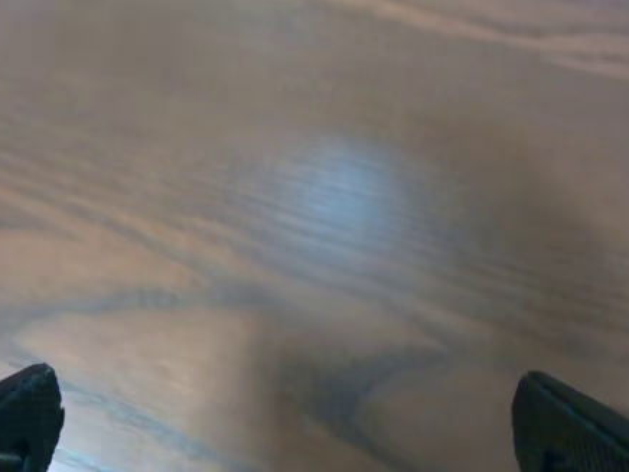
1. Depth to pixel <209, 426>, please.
roughly 174 mm
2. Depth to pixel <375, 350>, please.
roughly 192 mm
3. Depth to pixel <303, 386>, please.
roughly 183 mm
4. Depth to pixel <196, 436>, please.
roughly 172 mm
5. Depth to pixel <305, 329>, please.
roughly 193 mm
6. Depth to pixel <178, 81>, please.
roughly 242 mm
